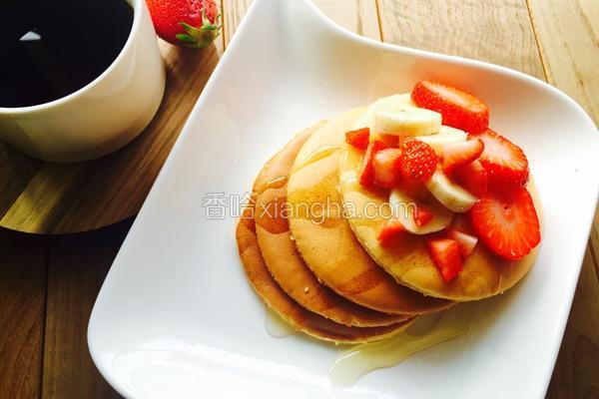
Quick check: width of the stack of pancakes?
105 mm.
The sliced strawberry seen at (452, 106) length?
38 mm.
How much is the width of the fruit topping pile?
87 mm.
